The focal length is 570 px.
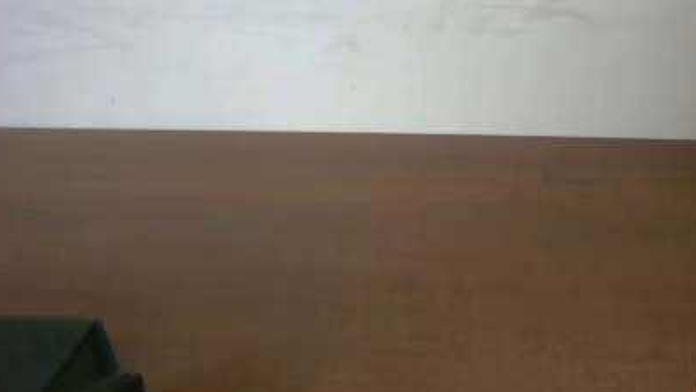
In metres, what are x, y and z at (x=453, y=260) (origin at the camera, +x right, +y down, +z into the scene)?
(0.079, 0.048, 0.416)

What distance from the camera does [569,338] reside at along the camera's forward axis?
33.6 cm

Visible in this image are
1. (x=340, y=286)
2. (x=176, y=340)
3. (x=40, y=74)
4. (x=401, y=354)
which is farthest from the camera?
(x=40, y=74)

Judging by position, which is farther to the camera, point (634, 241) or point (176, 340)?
point (634, 241)

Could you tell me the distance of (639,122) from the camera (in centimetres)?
58.0

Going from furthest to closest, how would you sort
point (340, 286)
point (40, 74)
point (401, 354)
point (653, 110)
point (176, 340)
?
1. point (40, 74)
2. point (653, 110)
3. point (340, 286)
4. point (176, 340)
5. point (401, 354)

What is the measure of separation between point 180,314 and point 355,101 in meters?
0.318

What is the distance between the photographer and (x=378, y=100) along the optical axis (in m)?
0.614

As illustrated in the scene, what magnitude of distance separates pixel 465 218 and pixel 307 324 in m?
0.171

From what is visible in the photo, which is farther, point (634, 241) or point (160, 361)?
point (634, 241)

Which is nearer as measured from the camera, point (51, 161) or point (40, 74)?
point (51, 161)

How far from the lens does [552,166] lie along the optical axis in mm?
538

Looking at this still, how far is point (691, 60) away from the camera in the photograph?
0.539 meters

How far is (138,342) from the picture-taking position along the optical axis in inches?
14.39

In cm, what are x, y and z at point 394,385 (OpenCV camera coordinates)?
(2.7, 10.7, 31.7)

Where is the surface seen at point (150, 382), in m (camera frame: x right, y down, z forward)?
(-0.110, 0.106, 0.335)

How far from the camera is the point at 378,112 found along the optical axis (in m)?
0.621

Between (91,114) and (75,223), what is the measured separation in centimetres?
21.6

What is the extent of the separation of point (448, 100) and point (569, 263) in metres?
0.259

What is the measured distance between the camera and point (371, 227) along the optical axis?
462 mm

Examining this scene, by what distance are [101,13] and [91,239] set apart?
0.265 metres

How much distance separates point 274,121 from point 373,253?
0.877 ft

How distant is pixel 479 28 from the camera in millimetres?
562
